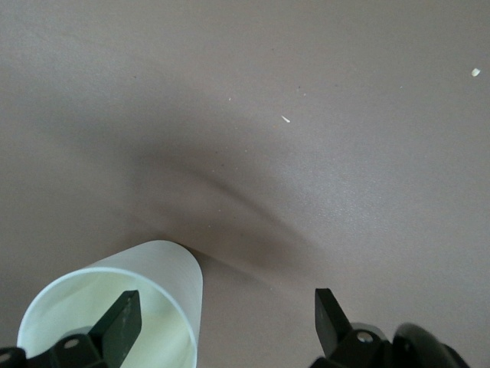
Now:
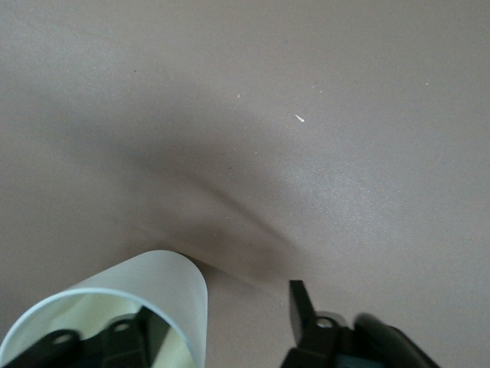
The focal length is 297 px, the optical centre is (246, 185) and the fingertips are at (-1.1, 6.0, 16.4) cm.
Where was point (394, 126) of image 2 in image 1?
[372, 126]
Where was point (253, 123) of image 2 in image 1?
[242, 123]
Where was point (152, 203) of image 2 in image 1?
[152, 197]
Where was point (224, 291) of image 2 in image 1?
[218, 278]
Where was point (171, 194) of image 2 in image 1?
[169, 189]
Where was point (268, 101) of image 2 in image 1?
[256, 104]
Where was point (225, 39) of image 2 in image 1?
[217, 47]
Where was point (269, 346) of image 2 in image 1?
[261, 328]
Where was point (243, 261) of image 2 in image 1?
[236, 250]
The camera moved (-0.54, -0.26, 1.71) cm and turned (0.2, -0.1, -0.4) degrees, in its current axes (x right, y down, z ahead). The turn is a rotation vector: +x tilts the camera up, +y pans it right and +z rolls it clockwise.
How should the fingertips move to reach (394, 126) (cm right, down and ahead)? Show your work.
In image 1: (372, 126)
Lens distortion: small
Without the rotation = (372, 126) rotated by (-0.2, 0.1, 0.4) degrees = (373, 128)
Disparity in x = 373 − 394 = -21 px
Pixels from centre = 373 − 246 = 127 px
Depth = (focal length × move right − pixels from centre × move ahead) ÷ disparity = (297 × (-0.54) − 127 × 1.71) ÷ (-21) = (-160.38 − 217.17) ÷ (-21) = -377.55 ÷ (-21) = 18.0 cm
Right of the camera = (x − centre x) × depth ÷ focal length = (394 − 246) × 18.0 ÷ 297 = 9.0 cm
Down from the camera = (y − centre y) × depth ÷ focal length = (126 − 185) × 18.0 ÷ 297 = -3.6 cm
From the fingertips = (right, down, depth) − fingertips = (9.0, -3.6, 18.0) − (-1.1, 6.0, 16.4) = (10.1, -9.6, 1.6) cm
Would closing now pinch that exact spot? no
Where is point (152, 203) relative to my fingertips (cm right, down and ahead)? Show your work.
In image 1: (152, 197)
Lens distortion: small
Without the rotation = (152, 197) rotated by (-0.2, 0.1, 0.4) degrees = (152, 197)
Disparity in y = 197 − 203 = -6 px, too small to triangulate
Depth ≈ 18.1 cm
Right of the camera = (x − centre x) × depth ÷ focal length = (152 − 246) × 18.1 ÷ 297 = -5.7 cm
Down from the camera = (y − centre y) × depth ÷ focal length = (203 − 185) × 18.1 ÷ 297 = 1.1 cm
From the fingertips = (right, down, depth) − fingertips = (-5.7, 1.1, 18.1) − (-1.1, 6.0, 16.4) = (-4.6, -4.9, 1.7) cm
Would closing now pinch that exact spot? no
